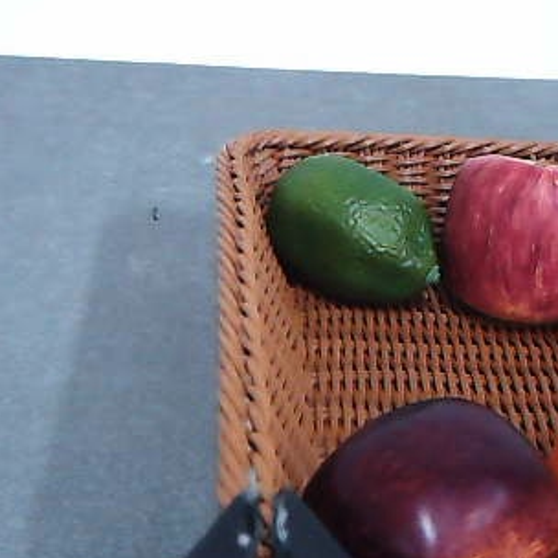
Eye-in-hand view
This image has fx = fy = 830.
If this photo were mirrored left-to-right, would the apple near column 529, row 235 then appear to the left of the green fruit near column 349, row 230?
yes
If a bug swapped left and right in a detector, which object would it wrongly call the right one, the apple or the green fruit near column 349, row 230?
the green fruit
